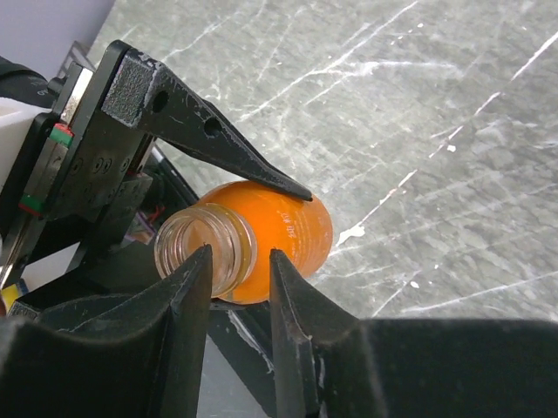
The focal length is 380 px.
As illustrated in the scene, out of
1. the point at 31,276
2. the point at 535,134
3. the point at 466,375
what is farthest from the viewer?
the point at 535,134

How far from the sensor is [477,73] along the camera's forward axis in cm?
36.7

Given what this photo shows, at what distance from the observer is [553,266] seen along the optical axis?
0.350 m

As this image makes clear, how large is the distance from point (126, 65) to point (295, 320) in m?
0.088

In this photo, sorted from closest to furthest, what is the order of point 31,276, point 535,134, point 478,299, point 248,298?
point 31,276
point 248,298
point 535,134
point 478,299

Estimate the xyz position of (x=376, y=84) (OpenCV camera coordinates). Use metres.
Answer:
(0.103, -0.132, 0.408)

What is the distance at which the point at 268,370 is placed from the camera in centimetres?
47.7

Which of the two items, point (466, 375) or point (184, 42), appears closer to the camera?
point (466, 375)

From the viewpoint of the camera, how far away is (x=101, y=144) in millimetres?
126

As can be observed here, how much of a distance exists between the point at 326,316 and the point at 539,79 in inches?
14.68

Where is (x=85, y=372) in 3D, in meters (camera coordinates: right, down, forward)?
(-0.024, 0.020, 0.045)

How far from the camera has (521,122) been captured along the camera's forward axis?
355 mm

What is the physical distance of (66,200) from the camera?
0.409 feet

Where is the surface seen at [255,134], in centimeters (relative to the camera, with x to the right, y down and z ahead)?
(-3.0, -9.3, 47.4)

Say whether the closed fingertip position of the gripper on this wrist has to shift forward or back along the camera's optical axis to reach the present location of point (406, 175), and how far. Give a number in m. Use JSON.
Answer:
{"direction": "forward", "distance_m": 0.251}

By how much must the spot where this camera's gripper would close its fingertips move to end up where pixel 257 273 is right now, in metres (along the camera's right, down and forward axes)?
(0.005, 0.011, 0.024)

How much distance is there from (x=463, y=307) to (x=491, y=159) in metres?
0.146

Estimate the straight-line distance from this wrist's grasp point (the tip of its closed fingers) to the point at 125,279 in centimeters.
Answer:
5.6

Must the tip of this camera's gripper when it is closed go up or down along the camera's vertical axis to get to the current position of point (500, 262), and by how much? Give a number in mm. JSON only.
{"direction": "down", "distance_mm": 33}

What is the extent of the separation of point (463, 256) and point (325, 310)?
13.48 inches

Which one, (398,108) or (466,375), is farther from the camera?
(398,108)

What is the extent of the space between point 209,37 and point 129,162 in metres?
0.400

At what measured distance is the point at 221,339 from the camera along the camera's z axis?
0.507m

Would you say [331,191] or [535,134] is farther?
[331,191]

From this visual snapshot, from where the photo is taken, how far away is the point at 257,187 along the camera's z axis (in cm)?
18.4

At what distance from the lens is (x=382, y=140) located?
0.409 metres

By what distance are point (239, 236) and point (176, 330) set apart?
0.282 feet
